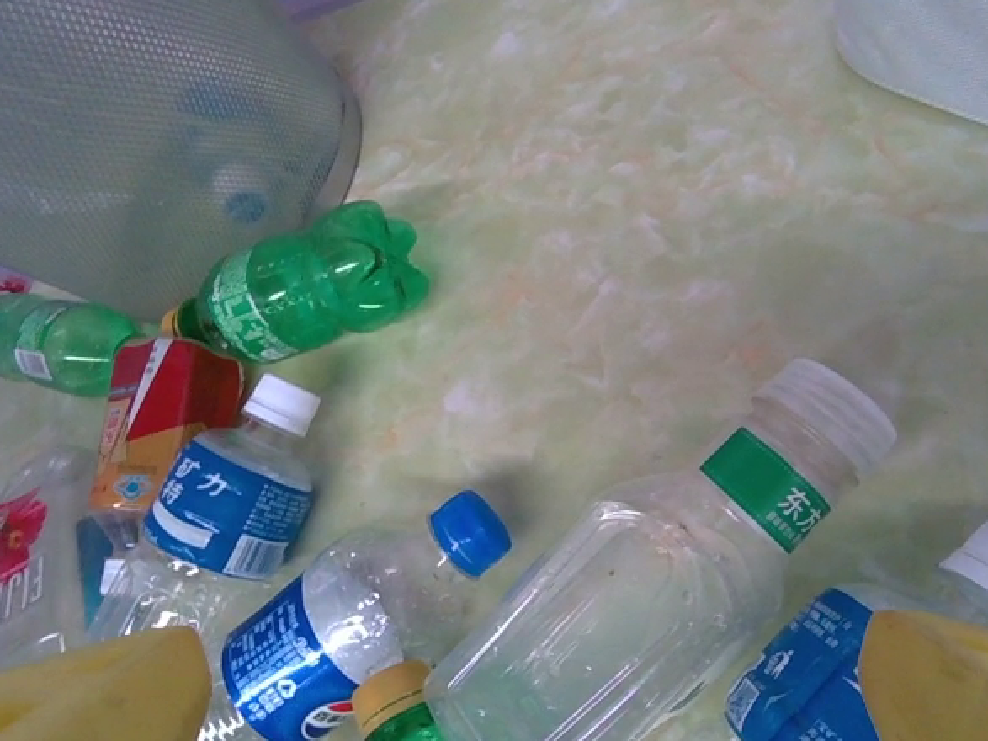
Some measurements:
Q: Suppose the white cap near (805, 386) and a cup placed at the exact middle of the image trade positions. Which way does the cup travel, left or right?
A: right
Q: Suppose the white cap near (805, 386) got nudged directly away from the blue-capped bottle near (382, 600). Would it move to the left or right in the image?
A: right
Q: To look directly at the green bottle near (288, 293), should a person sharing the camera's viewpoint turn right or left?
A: left
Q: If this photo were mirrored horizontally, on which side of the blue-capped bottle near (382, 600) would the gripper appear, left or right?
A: left
